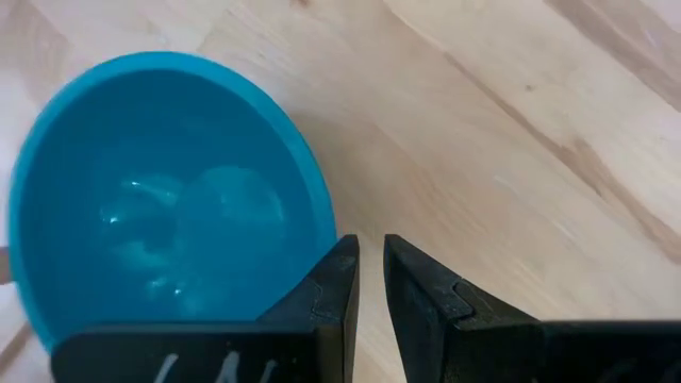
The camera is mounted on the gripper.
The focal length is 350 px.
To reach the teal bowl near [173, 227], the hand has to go left.
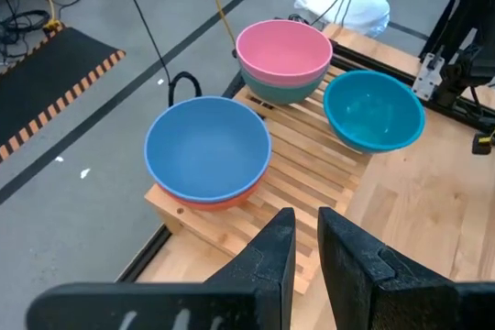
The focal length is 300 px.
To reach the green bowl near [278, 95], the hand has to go left.
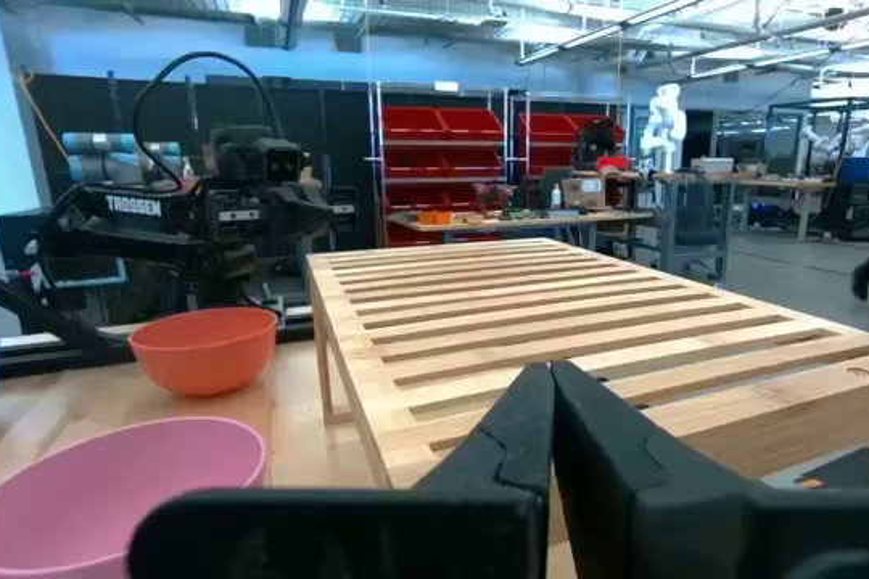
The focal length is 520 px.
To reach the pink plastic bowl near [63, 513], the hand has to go left.
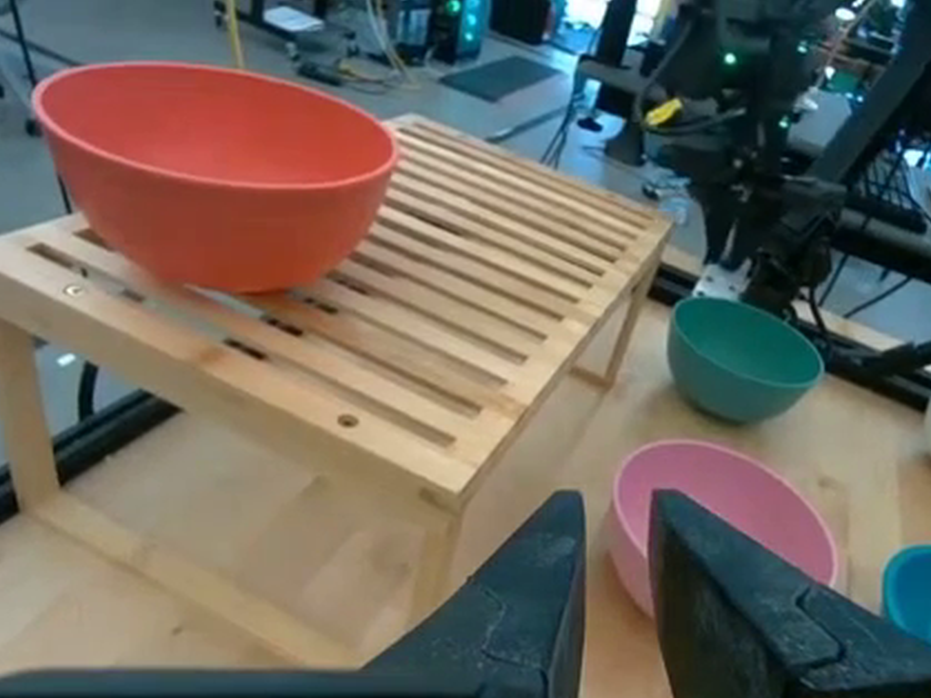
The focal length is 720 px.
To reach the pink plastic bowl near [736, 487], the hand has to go right.
